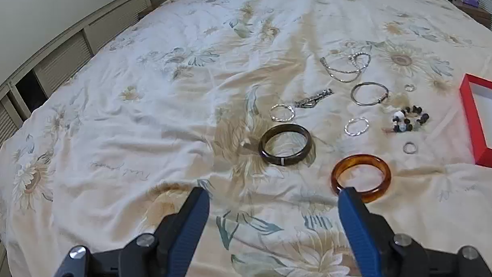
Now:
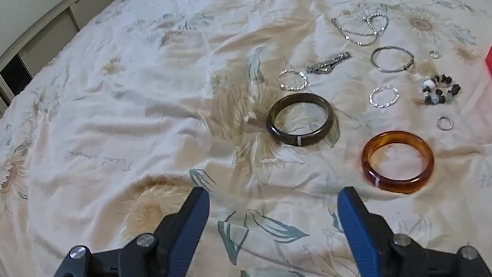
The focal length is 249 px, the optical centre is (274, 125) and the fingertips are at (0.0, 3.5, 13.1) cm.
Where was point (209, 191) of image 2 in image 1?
[210, 196]
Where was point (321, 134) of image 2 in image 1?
[300, 156]
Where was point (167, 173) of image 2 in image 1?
[179, 181]
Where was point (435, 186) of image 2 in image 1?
[391, 198]
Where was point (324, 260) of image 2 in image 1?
[293, 248]
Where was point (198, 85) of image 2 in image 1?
[204, 115]
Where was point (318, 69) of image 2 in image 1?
[304, 104]
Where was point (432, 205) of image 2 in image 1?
[387, 212]
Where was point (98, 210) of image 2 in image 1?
[119, 209]
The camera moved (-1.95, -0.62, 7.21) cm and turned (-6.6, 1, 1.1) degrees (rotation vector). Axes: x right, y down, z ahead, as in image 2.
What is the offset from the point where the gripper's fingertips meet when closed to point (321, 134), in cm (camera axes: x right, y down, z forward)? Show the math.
Match in image 1: (300, 156)
Lens distortion: small
With the camera's turn undone = (300, 156) rotated by (6.6, -1, -1.1) degrees = (296, 127)
Parallax in x = 296 - 321 = -25 px
Pixels from centre = 296 - 274 = 22 px
Depth = (focal length × move right - pixels from centre × move ahead) / parallax = (249 × (-1.95) - 22 × 7.21) / (-25) = (-485.55 - 158.62) / (-25) = -644.17 / (-25) = 25.8 cm
Right of the camera = (x - centre x) × depth / focal length = (321 - 274) × 25.8 / 249 = 4.9 cm
Down from the camera = (y - centre y) × depth / focal length = (134 - 125) × 25.8 / 249 = 0.9 cm
Offset = (right, down, depth) - fingertips = (4.9, 0.9, 25.8) - (0.0, 3.5, 13.1) = (4.9, -2.6, 12.7) cm
If I closed now, would that point be between the fingertips? no
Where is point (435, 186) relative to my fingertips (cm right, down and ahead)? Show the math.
Match in image 1: (391, 198)
Lens distortion: too large to triangulate
Depth by eye ≈ 19.0 cm
Right of the camera ≈ 14.9 cm
Down from the camera ≈ 5.6 cm
Offset = (right, down, depth) - fingertips = (14.9, 5.6, 19.0) - (0.0, 3.5, 13.1) = (14.9, 2.1, 5.9) cm
If I closed now, would that point be between the fingertips? no
